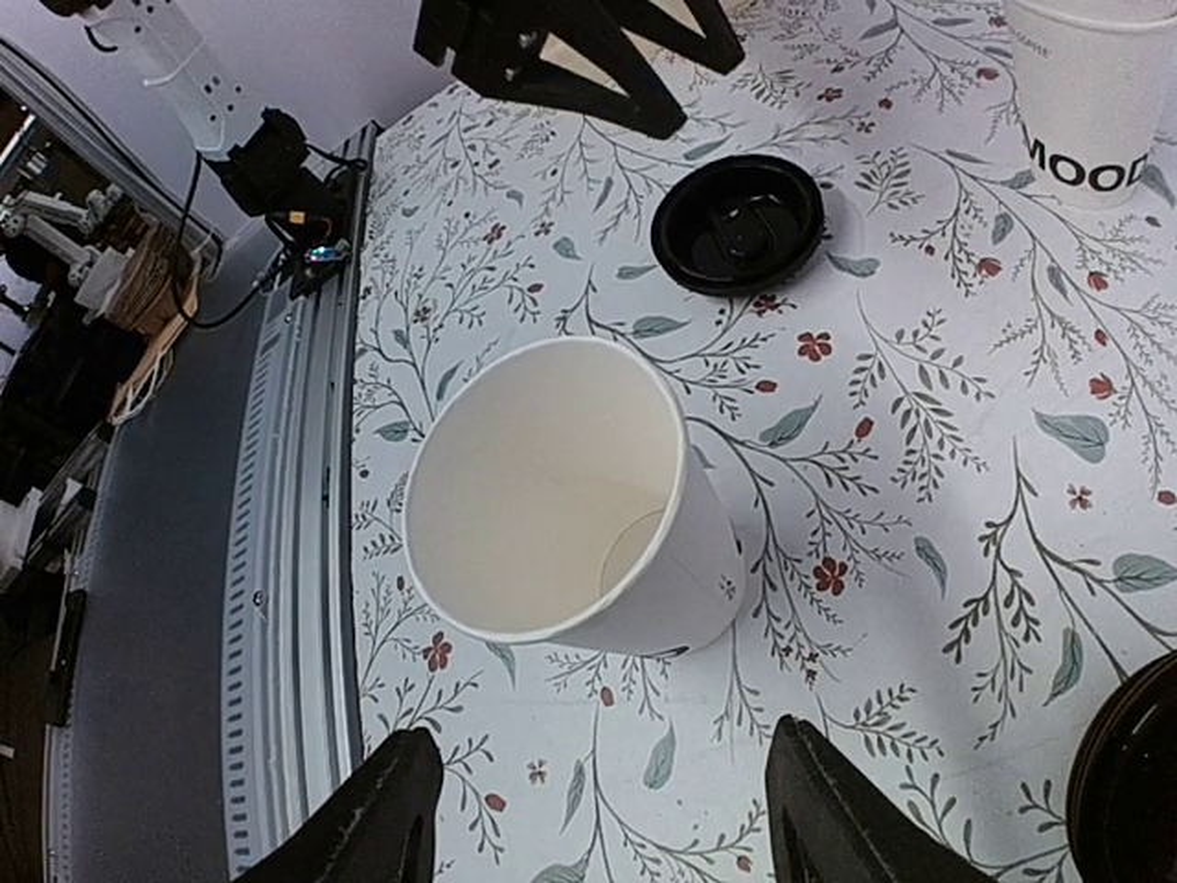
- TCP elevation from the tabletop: 137mm.
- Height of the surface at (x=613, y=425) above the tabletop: 74mm.
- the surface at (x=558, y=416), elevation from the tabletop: 86mm.
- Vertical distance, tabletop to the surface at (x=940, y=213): 0mm.
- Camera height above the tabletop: 233mm.
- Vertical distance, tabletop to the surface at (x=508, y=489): 78mm.
